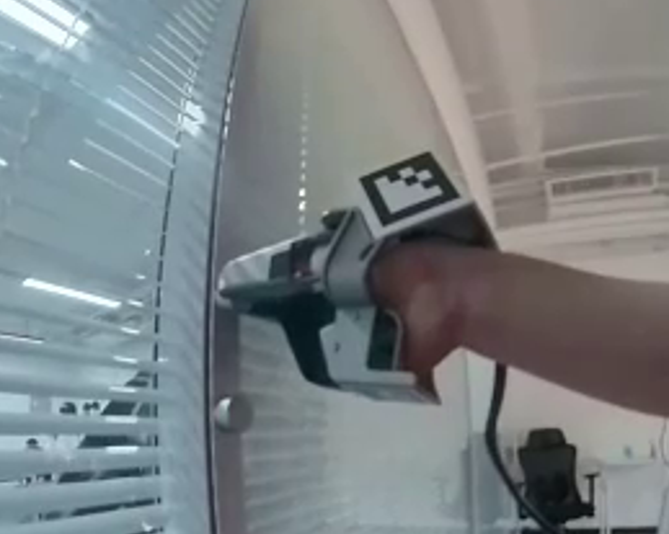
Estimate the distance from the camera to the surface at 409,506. 553 mm
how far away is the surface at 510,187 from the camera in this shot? 3247 mm
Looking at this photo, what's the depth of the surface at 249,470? 281 mm
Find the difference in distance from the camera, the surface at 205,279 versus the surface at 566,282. 110 mm
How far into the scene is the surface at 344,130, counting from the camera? 696 mm
